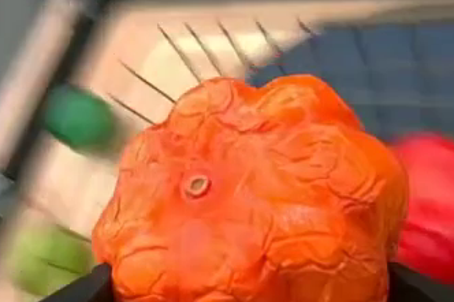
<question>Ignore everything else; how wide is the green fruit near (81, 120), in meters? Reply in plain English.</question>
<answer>It's about 0.081 m across.</answer>
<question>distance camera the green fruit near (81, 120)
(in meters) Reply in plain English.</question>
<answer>The green fruit near (81, 120) sits about 0.475 m away.</answer>
